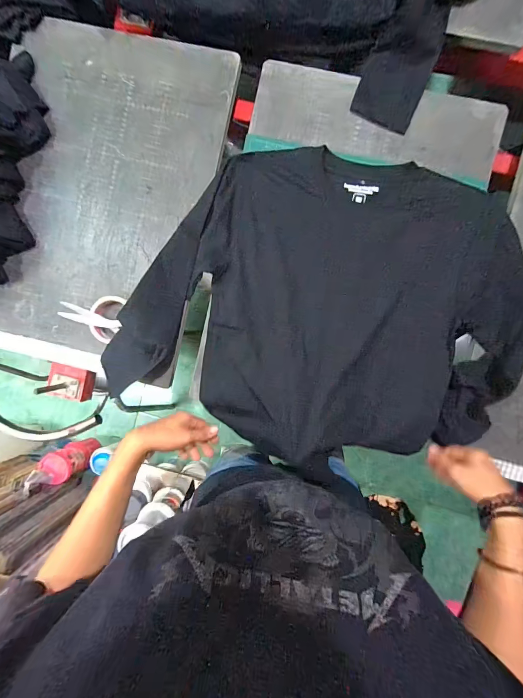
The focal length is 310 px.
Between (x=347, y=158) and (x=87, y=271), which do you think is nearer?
(x=347, y=158)

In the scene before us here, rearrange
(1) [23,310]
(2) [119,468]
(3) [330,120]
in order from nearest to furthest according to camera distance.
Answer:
1. (2) [119,468]
2. (3) [330,120]
3. (1) [23,310]

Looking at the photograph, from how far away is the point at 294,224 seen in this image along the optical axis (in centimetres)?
58.0

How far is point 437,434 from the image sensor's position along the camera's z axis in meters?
0.565

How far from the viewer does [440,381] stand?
571 mm

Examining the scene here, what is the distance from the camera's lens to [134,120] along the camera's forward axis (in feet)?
2.025

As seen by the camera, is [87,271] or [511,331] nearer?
[511,331]

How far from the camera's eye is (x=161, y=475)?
1243mm

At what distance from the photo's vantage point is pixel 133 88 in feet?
2.028

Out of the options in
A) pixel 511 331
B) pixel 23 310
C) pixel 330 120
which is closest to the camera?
pixel 511 331

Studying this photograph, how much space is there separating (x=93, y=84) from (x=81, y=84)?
0.025 metres

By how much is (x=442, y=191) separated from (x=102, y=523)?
30.14 inches

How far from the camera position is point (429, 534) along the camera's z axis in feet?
4.591

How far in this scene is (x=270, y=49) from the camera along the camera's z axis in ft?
2.006

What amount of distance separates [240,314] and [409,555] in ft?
5.138

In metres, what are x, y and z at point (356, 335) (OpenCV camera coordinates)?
(0.179, -0.024, 0.582)

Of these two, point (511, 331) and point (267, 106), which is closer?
point (511, 331)

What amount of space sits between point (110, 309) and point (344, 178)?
0.519 meters

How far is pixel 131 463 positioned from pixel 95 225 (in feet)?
1.569

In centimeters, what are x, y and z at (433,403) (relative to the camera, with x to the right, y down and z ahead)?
(32.4, 10.3, 57.2)

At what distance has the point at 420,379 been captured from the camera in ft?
1.901

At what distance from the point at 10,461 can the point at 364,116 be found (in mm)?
1821

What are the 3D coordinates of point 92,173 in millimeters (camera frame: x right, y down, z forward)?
(-334, -346, 630)
